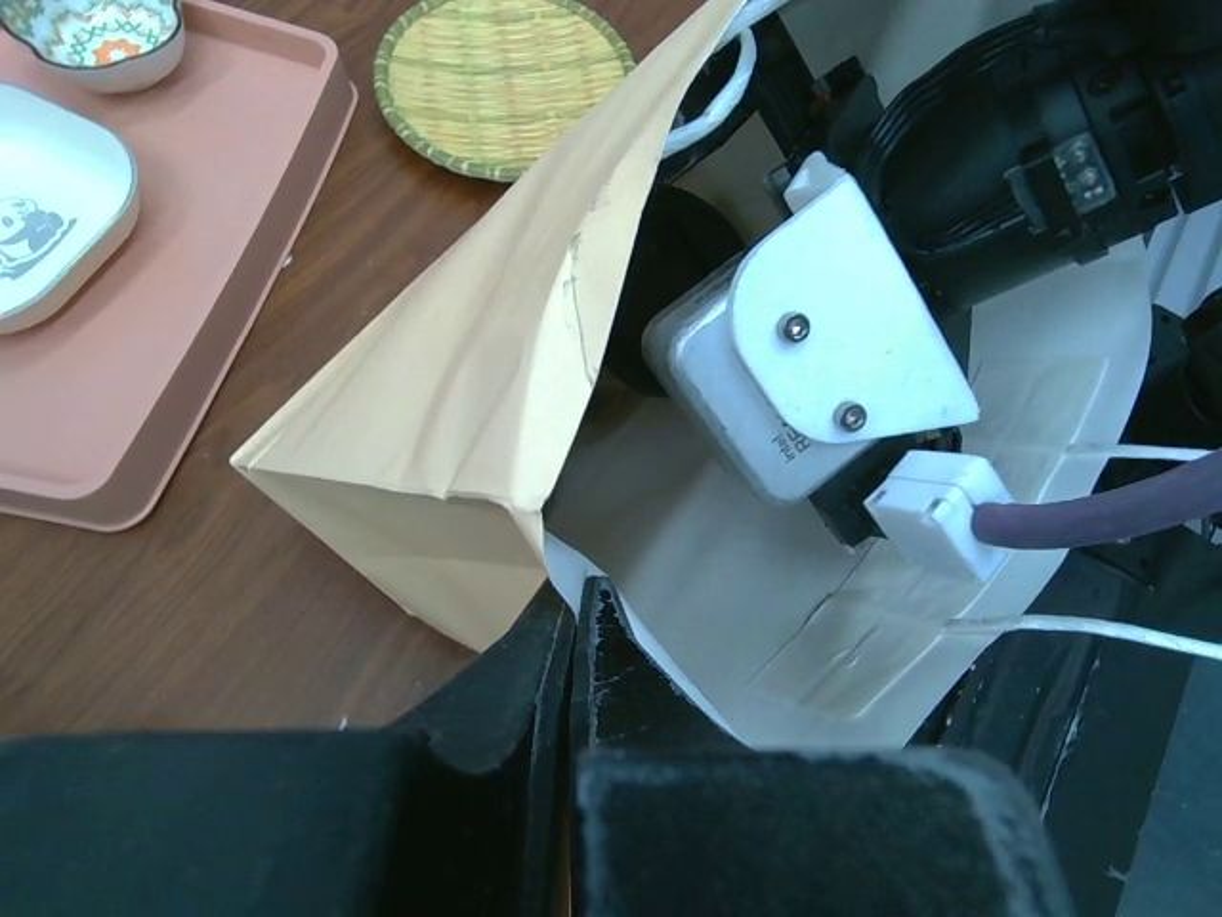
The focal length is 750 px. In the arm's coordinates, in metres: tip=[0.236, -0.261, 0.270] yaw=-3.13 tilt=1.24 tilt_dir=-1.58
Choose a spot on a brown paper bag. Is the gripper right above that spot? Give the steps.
Brown paper bag: at (417, 453)
Where the gripper would land: (561, 705)
Gap right in the image ~ -0.033 m
Gap up in the image ~ 0.022 m
Image right, in the arm's axes = (cos(yaw), sin(yaw)) = (cos(-3.13), sin(-3.13)) = (-1.000, -0.012)
Image up, in the arm's axes = (-sin(yaw), cos(yaw)) = (0.012, -1.000)
Move = gap right * image right + gap up * image up = -0.033 * (-1.000, -0.012) + 0.022 * (0.012, -1.000) = (0.033, -0.022) m
Target = tip + move = (0.236, -0.261) + (0.033, -0.022) = (0.269, -0.283) m
Length of the move = sqrt(0.033**2 + (-0.022)**2) = 0.040 m
Lined up (within 0.02 m)? 0.040 >= 0.02, so no
